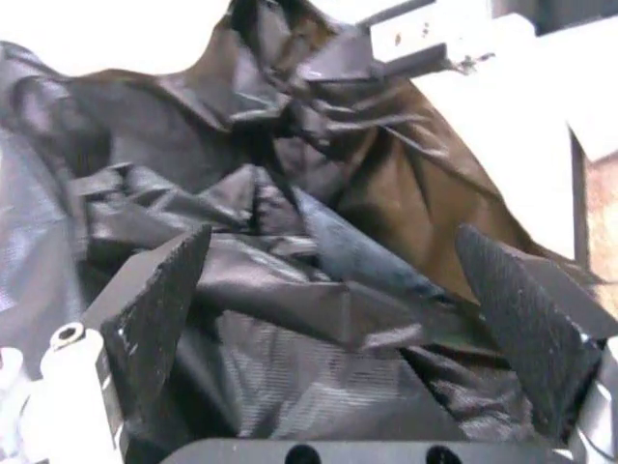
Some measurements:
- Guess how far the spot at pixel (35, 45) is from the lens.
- 21.9 centimetres
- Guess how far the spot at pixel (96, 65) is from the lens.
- 23.7 centimetres
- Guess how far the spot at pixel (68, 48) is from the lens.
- 22.9 centimetres
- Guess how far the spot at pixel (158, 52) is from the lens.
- 26.8 centimetres
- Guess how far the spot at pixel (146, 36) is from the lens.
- 26.5 centimetres
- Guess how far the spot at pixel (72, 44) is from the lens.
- 23.2 centimetres
